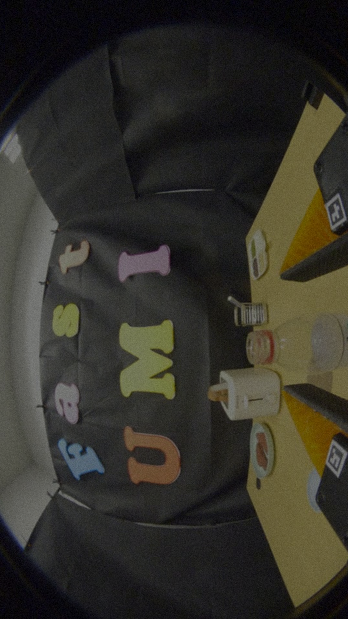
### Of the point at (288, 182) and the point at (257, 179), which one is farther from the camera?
That would be the point at (257, 179).

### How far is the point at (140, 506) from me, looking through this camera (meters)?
That's 0.758 metres.

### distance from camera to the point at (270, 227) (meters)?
About 0.498 metres.

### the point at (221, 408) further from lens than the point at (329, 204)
yes

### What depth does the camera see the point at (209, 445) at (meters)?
0.769 metres from the camera.

